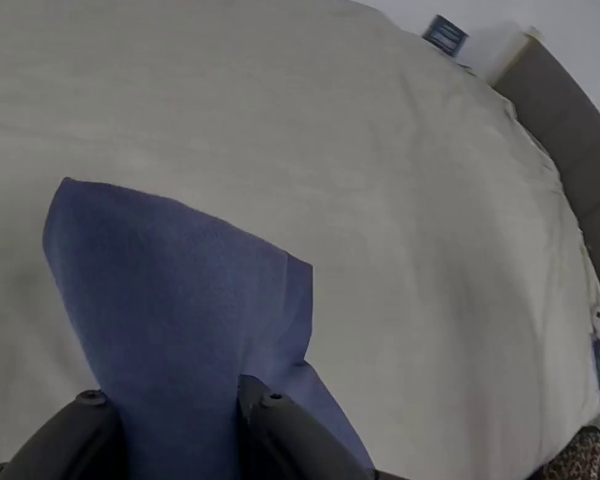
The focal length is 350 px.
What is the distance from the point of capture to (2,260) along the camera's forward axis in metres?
0.180

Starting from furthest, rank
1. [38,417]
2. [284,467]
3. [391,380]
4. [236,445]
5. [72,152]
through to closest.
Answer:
[391,380] → [72,152] → [38,417] → [236,445] → [284,467]

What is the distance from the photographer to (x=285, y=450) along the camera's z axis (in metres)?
0.073

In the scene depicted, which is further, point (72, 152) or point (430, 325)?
point (430, 325)

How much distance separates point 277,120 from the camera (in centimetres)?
39.7

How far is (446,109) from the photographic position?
0.738 meters

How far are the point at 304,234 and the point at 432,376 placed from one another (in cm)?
20.8

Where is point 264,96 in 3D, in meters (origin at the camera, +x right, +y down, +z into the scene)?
(-0.036, -0.176, 0.409)

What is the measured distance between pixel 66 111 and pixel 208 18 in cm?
31.1

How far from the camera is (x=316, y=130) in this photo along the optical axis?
16.79 inches

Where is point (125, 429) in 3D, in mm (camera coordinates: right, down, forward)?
(-47, 57, 84)

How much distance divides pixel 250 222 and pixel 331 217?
9.6cm

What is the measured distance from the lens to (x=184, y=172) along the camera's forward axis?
0.969 ft

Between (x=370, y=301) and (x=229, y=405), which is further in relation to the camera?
(x=370, y=301)

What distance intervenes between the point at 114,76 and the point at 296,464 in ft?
1.249

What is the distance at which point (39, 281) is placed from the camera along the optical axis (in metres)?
0.190

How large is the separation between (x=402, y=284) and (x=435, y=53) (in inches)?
37.61

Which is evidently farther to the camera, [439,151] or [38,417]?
[439,151]

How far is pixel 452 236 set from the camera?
488 mm

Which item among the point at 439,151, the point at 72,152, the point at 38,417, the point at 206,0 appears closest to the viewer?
the point at 38,417

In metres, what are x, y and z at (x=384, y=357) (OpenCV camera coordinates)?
(0.086, 0.110, 0.325)

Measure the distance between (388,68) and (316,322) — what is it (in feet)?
1.997

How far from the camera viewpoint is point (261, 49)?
473mm
